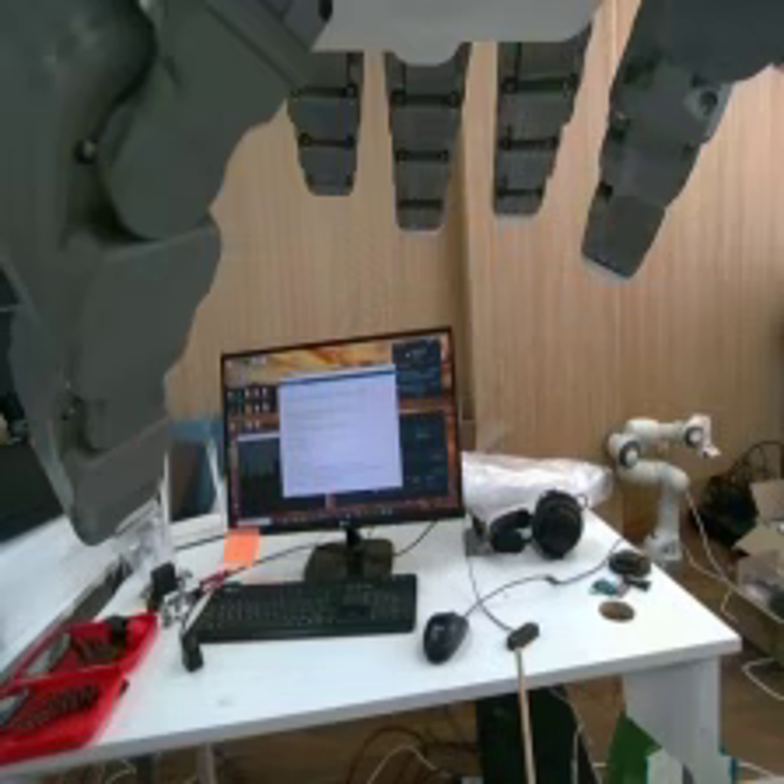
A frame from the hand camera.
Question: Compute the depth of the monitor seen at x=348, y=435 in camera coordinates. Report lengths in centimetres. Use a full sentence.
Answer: From the lens, the monitor seen at x=348, y=435 is about 108.1 centimetres away.

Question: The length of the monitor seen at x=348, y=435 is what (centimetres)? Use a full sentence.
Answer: Tip to tip, the monitor seen at x=348, y=435 measures about 51.8 centimetres.

